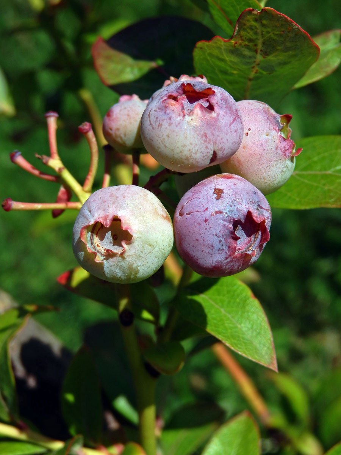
Hey, how wide's the red-tinged leaf @ <258, 57>? (Unit: meters) Roughly is fine. Number only. -> 0.02
Depth reading at the red-tinged leaf @ <258, 57>? (Unit: meters) Roughly is fine. Number only. -> 0.10
What distance is there between the red-tinged leaf @ <258, 57> and the unripe blueberry @ <191, 126>? (Unit: meters) Roughly is fine. Number only. -> 0.02
How far does the unripe blueberry @ <191, 126> lie from the point of view of this shot? (Unit: meters) Roughly is fine. Number only. -> 0.09
